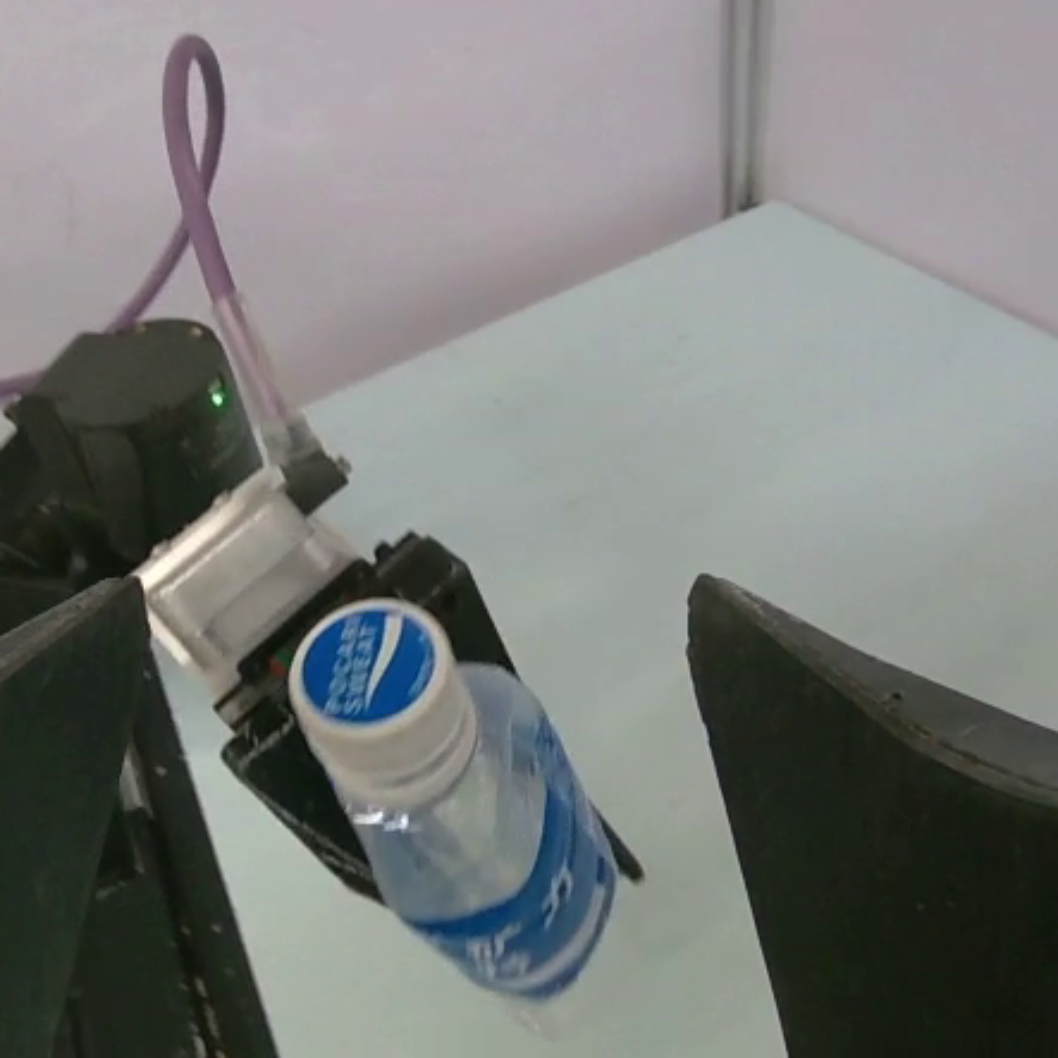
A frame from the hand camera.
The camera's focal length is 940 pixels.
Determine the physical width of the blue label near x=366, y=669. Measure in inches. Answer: Just about 0.9 inches.
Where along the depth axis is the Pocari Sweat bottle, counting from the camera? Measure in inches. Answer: Maybe 6.6 inches.
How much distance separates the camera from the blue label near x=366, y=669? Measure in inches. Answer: It's roughly 6.4 inches from the lens.
